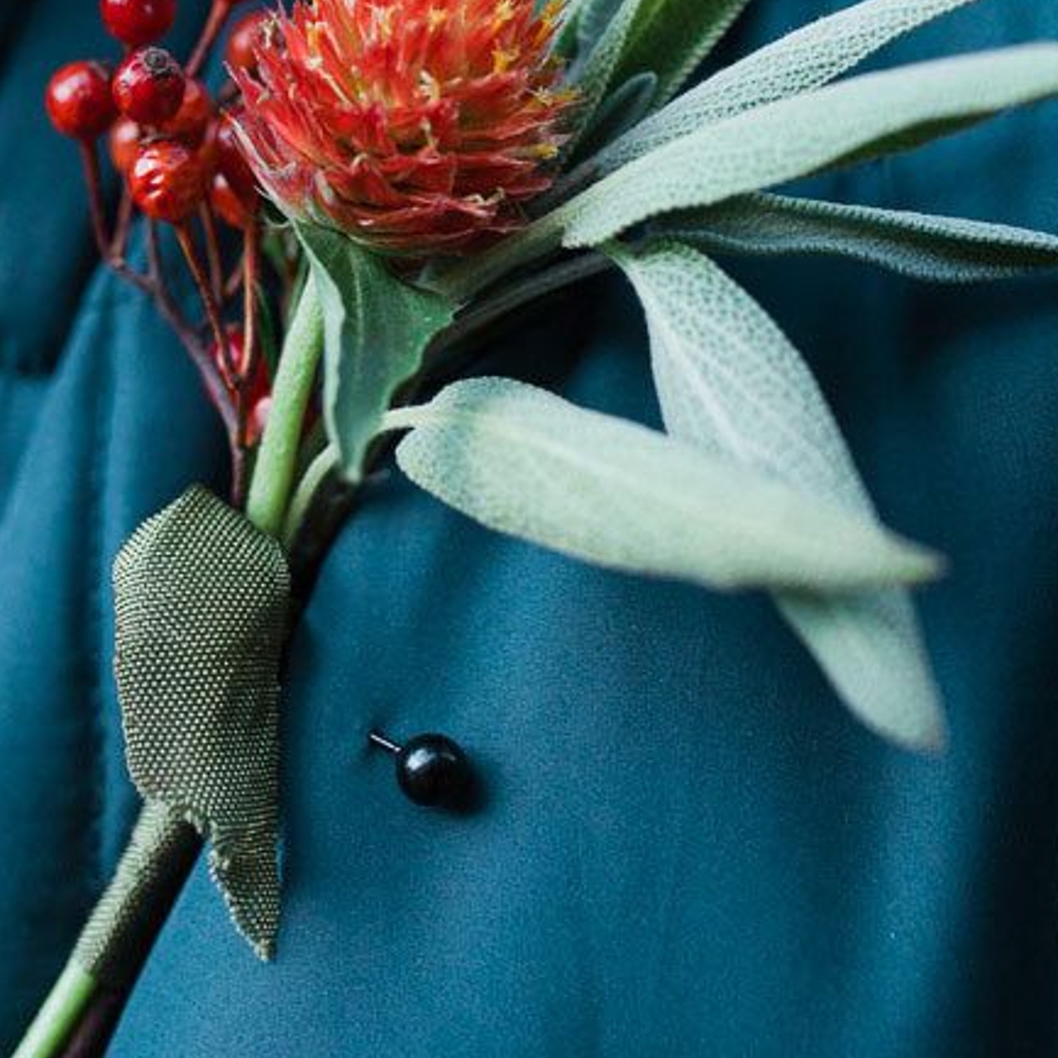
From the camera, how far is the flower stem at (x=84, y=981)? 204 millimetres.
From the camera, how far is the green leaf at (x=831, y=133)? 170 millimetres.
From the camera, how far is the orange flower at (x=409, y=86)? 179 millimetres.
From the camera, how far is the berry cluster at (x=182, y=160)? 197 millimetres.
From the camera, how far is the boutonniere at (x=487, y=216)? 183 millimetres.
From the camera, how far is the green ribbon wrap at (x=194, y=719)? 191 millimetres.
